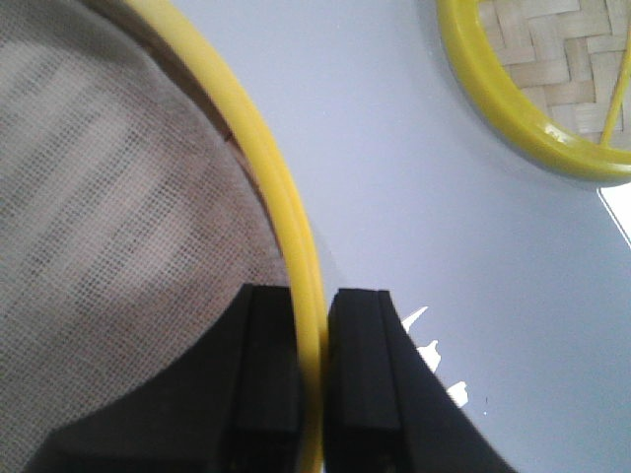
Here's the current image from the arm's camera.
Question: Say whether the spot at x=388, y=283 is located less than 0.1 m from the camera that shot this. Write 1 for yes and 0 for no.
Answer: 0

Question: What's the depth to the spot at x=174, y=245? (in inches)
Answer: 6.5 in

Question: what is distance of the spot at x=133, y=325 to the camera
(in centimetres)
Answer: 17.4 cm

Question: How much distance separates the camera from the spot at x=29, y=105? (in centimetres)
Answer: 16.9 cm

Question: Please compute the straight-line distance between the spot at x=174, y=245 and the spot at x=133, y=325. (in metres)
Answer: 0.034 m

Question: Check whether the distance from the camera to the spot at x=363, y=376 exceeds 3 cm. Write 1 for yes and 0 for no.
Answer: 1

